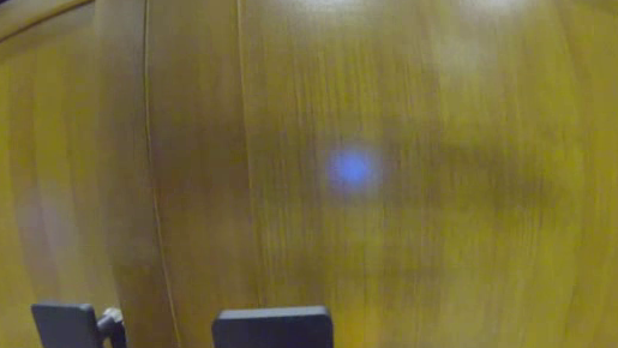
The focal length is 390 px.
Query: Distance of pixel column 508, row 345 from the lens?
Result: 12.9 centimeters
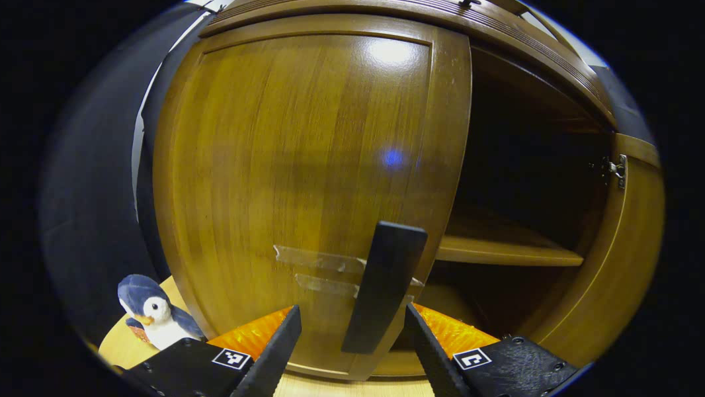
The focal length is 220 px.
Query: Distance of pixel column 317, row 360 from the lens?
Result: 20.3 centimeters
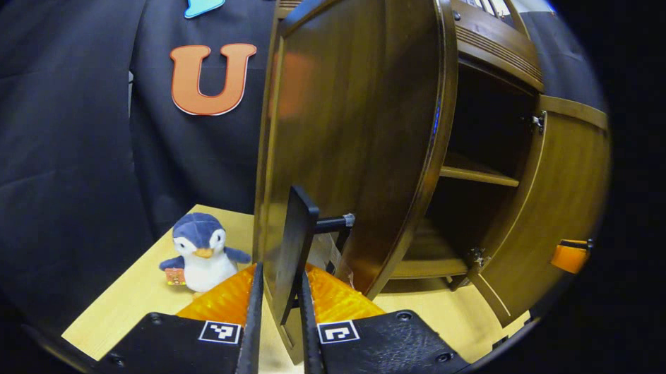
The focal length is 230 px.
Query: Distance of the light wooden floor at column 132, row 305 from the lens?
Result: 24.8 centimeters
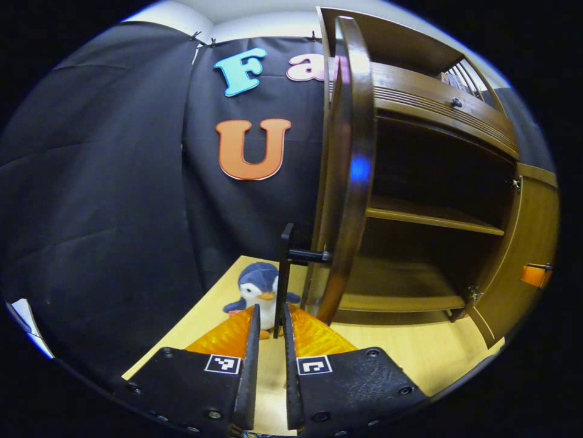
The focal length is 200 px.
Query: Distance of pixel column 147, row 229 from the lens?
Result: 54.5 centimeters
